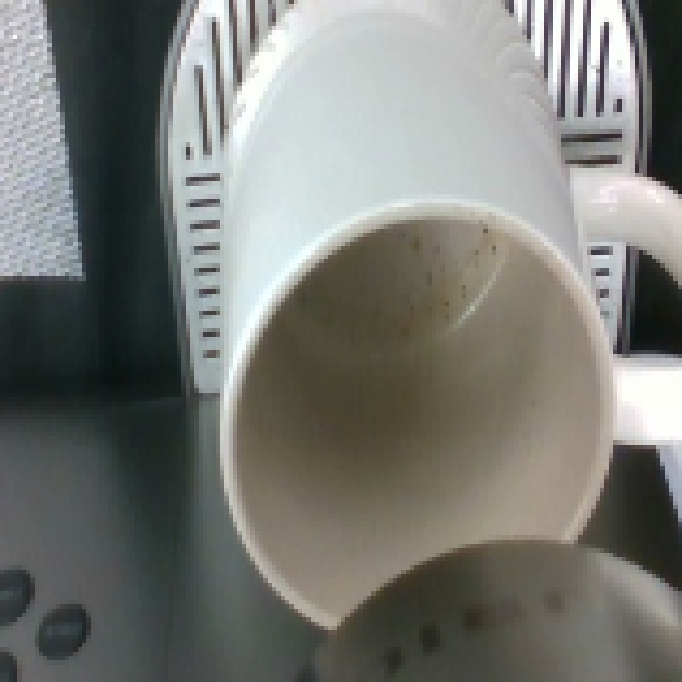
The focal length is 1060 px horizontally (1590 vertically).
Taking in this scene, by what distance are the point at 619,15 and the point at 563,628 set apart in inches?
7.60

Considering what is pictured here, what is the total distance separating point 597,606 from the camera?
0.15 meters

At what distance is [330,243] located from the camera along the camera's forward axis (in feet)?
0.76

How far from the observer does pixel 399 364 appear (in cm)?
33.7

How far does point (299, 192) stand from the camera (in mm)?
249

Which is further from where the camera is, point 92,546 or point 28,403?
point 28,403

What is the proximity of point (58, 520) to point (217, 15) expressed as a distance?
0.12 metres

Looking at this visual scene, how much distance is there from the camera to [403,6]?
28.6 centimetres

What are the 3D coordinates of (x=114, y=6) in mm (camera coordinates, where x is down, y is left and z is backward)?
(-69, 70, -326)

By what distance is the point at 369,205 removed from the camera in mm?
230

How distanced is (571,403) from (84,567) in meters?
0.15

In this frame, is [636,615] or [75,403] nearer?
[636,615]

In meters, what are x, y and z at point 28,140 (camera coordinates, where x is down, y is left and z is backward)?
(-0.043, 0.101, -0.344)

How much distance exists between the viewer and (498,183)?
23.9 centimetres

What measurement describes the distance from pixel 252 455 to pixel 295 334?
6.0 centimetres

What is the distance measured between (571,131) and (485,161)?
90mm

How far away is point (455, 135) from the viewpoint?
0.25m

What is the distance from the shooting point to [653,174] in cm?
35.6

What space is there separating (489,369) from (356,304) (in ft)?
0.15

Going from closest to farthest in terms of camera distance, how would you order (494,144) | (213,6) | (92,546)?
(494,144)
(213,6)
(92,546)

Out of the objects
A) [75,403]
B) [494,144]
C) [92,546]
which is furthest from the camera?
[75,403]

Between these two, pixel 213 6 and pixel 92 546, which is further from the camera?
pixel 92 546

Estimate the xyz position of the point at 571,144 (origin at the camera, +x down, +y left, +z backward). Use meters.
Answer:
(-0.040, -0.071, -0.326)
